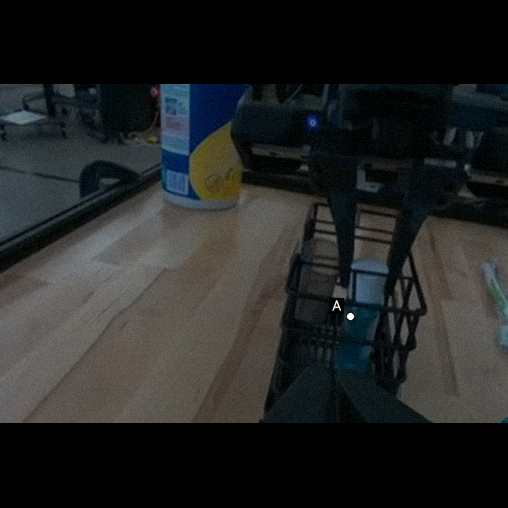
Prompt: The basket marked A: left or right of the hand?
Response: right

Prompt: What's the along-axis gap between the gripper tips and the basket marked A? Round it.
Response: 17 cm

